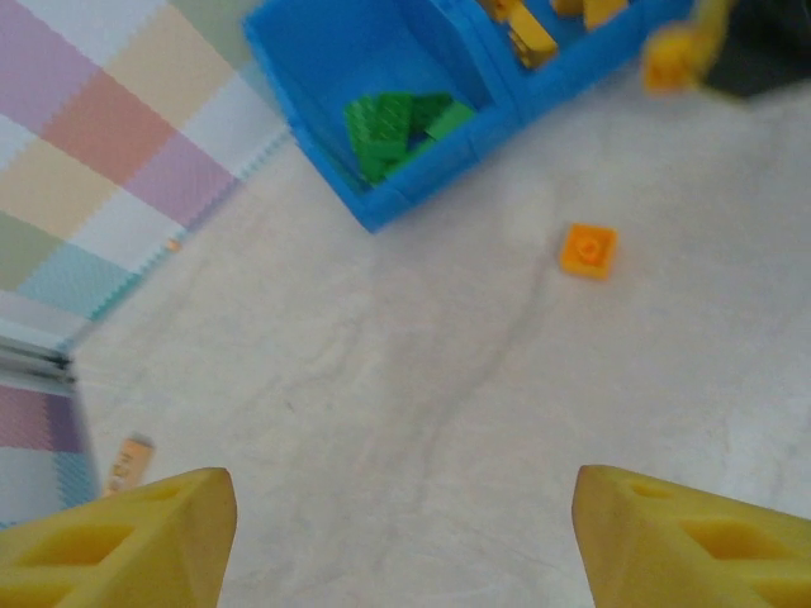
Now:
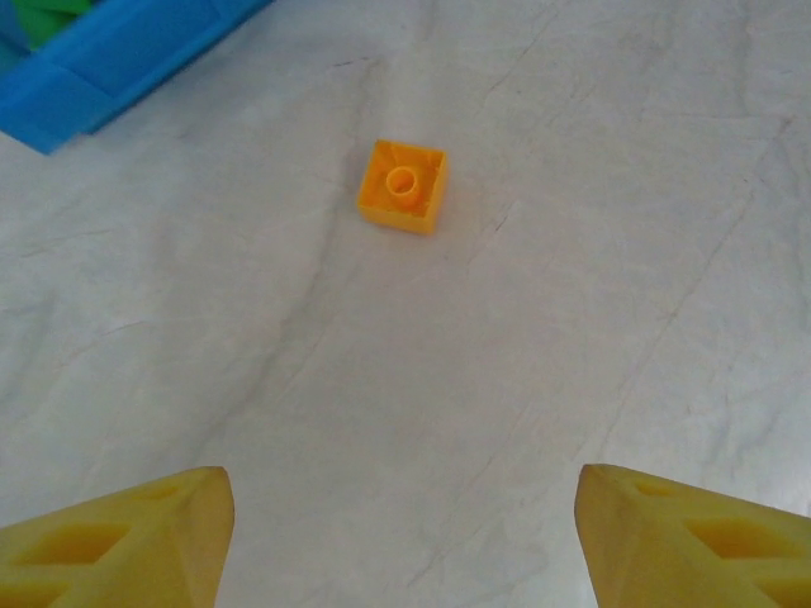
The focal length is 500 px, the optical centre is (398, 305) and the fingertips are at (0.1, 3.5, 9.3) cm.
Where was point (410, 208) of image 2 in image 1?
[593, 263]
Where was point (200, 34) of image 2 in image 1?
[463, 166]
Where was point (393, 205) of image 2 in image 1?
[582, 261]
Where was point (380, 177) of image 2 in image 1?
[574, 245]
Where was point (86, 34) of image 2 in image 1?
[409, 171]
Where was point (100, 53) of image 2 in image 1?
[413, 180]
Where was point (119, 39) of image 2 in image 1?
[424, 173]
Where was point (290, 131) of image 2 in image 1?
[514, 219]
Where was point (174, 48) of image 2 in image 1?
[449, 175]
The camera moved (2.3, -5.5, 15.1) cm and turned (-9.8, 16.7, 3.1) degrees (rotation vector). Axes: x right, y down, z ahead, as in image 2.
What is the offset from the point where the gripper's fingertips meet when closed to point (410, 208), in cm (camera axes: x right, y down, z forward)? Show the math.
In image 1: (593, 263)
Lens distortion: small
Without the rotation = (593, 263) rotated by (9.8, -16.7, -3.1) degrees = (437, 174)
Disparity in y = 174 - 208 = -34 px
Pixels from centre = 174 - 305 = -131 px
Depth = (focal length × move down - pixels from centre × move ahead) / disparity = (500 × (-5.5) - (-131) × 15.1) / (-34) = (-2750 - (-1978.1)) / (-34) = -771.9 / (-34) = 22.7 cm
Right of the camera = (x - centre x) × depth / focal length = (410 - 398) × 22.7 / 500 = 0.5 cm
Down from the camera = (y - centre y) × depth / focal length = (208 - 305) × 22.7 / 500 = -4.4 cm
Offset = (right, down, depth) - fingertips = (0.5, -4.4, 22.7) - (0.1, 3.5, 9.3) = (0.4, -7.9, 13.4) cm
Would closing now pinch that exact spot? no
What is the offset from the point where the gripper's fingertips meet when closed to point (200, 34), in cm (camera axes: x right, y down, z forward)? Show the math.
In image 1: (463, 166)
Lens distortion: small
Without the rotation = (463, 166) rotated by (9.8, -16.7, -3.1) degrees = (305, 67)
Disparity in x = 305 - 200 = 105 px
Pixels from centre = 305 - 398 = -93 px
Depth = (focal length × move right - pixels from centre × move ahead) / disparity = (500 × 2.3 - (-93) × 15.1) / 105 = (1150 - (-1404.3)) / 105 = 2554.3 / 105 = 24.3 cm
Right of the camera ≈ -9.7 cm
Down from the camera ≈ -13.4 cm
Offset = (right, down, depth) - fingertips = (-9.7, -13.4, 24.3) - (0.1, 3.5, 9.3) = (-9.8, -16.9, 15.0) cm
Would closing now pinch that exact spot? no
